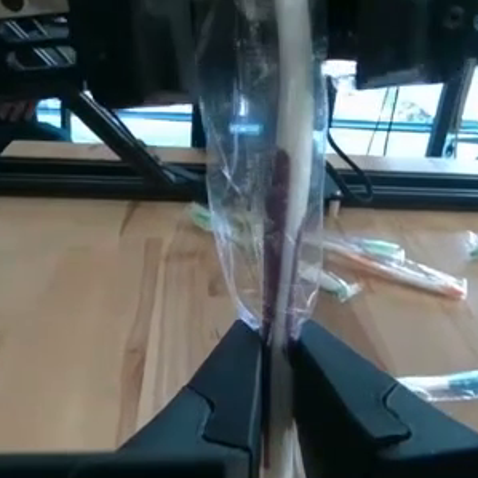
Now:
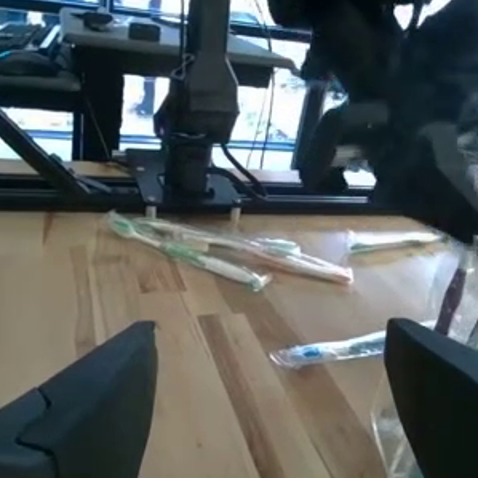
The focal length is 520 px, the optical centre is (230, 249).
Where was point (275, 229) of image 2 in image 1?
[380, 227]
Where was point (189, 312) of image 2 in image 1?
hidden
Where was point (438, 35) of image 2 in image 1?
moved
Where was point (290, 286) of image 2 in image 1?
[386, 298]
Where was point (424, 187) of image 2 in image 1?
moved
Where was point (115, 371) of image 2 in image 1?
on the gripper
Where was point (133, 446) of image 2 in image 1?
on the gripper
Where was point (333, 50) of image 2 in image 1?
moved
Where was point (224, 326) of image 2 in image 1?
hidden
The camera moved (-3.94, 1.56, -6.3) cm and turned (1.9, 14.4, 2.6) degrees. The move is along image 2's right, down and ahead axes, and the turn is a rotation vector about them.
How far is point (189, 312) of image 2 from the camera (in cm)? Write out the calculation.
In image 1: hidden, so can't triangulate
Depth by eye ≈ 44.9 cm
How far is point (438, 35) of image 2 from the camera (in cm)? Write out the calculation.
In image 1: it moved, so can't triangulate
Depth by eye ≈ 28.7 cm
